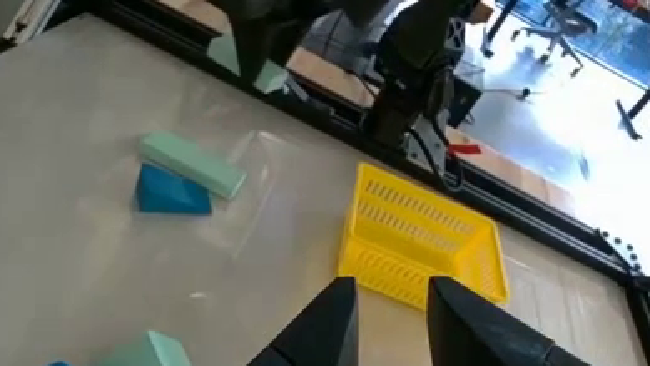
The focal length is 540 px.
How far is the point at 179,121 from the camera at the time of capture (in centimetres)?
54.3

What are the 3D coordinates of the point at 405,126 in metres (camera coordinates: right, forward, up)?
(0.092, 0.624, 0.064)

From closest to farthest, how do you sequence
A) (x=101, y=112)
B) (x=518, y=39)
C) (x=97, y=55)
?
(x=101, y=112), (x=97, y=55), (x=518, y=39)

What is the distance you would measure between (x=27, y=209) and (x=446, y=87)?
1.356 ft

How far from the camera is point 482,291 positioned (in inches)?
18.51

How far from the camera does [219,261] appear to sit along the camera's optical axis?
0.430 meters

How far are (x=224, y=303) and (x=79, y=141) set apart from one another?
0.192 m

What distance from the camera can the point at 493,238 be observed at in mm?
508

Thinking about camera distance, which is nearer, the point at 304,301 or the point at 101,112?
the point at 304,301

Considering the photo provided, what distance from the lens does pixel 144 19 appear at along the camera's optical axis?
632mm

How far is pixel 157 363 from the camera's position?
1.046 ft

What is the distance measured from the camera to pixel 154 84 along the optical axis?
1.878ft

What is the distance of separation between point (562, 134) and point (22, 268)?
3411mm

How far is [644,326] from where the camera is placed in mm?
595

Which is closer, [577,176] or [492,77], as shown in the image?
[577,176]

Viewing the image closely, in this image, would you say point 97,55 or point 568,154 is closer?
point 97,55

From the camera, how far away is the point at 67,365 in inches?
11.67

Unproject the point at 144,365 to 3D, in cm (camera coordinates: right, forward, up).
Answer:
(-10.6, 32.0, -10.7)

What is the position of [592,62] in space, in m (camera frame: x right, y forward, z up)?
(2.003, 4.016, 0.900)

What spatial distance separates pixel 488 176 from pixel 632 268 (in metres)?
0.213

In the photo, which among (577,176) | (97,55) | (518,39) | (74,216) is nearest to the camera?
(74,216)

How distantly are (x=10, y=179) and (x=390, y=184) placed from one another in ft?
1.023

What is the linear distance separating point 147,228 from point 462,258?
0.973 ft
